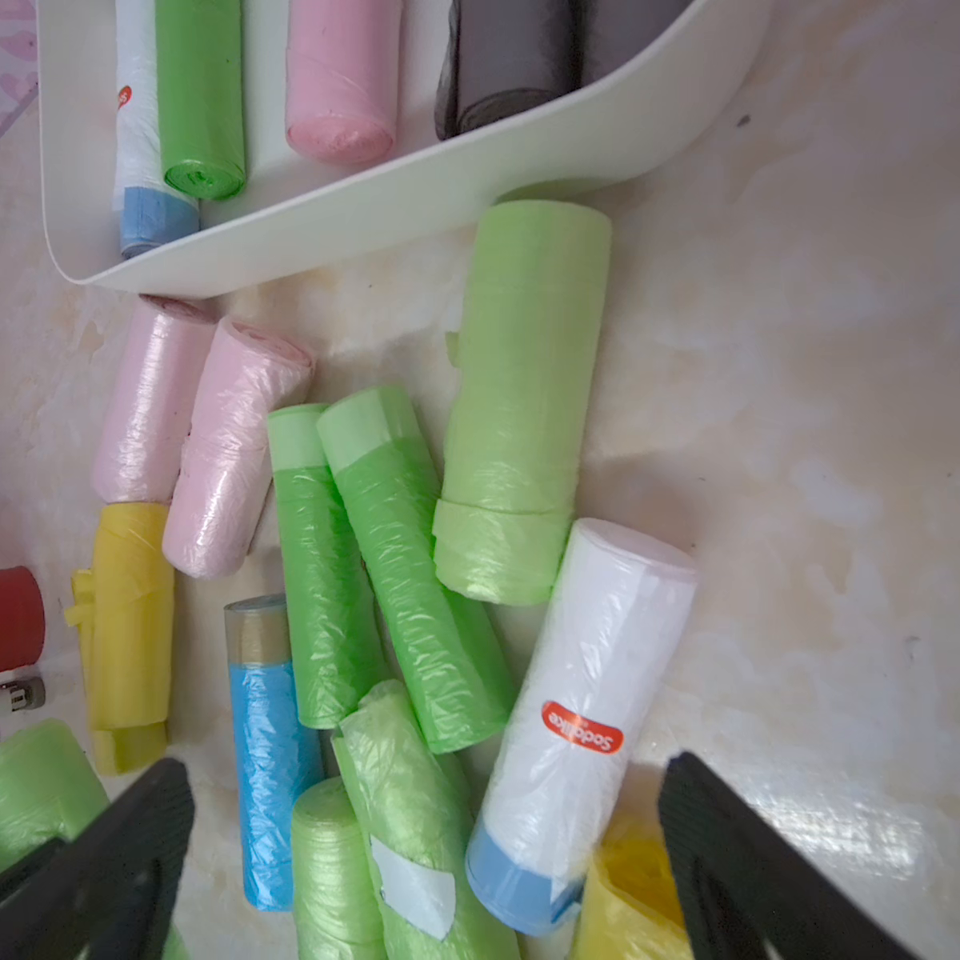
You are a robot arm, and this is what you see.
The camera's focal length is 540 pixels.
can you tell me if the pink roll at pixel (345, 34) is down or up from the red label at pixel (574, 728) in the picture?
up
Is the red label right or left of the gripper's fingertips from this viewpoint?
right
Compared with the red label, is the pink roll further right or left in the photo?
left
